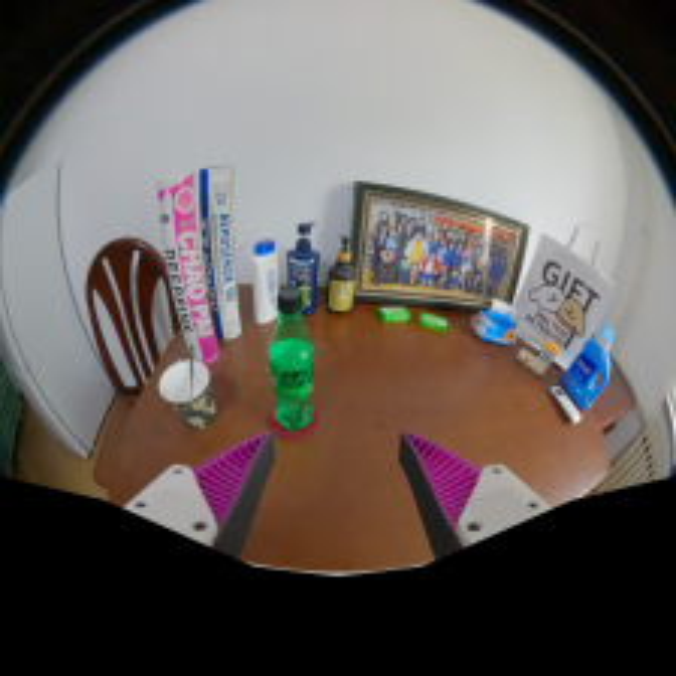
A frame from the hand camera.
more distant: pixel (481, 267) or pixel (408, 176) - Pixel (481, 267)
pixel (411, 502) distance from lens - 13.4in
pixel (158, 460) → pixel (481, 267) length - 39.1in
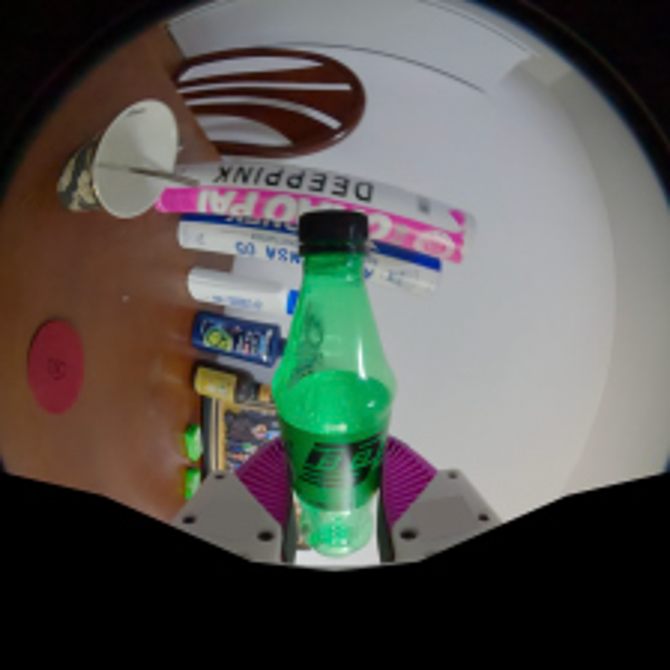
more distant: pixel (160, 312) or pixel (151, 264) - Pixel (160, 312)
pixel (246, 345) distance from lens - 18.1in
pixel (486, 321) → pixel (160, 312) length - 30.6in
